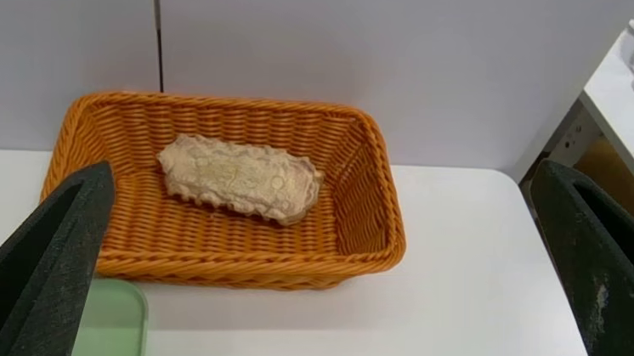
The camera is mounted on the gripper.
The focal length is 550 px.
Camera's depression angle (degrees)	46°
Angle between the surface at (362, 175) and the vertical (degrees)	17°
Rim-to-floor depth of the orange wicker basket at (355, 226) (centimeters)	7.8 centimeters
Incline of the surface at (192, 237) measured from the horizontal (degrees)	6°
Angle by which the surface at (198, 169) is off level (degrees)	32°
